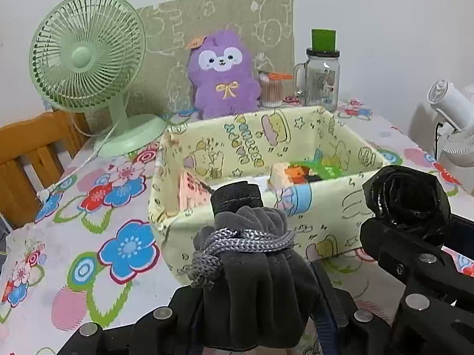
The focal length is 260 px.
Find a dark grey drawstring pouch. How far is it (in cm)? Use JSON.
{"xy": [261, 298], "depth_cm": 7.5}
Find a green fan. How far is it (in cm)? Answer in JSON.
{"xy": [87, 47], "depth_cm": 27.2}
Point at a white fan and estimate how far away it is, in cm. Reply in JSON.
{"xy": [445, 99], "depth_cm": 53.1}
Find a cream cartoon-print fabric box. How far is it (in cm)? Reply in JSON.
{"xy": [240, 146], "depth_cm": 30.0}
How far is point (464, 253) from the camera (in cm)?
10.2
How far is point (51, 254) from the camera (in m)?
0.254
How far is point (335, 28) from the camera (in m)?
0.530
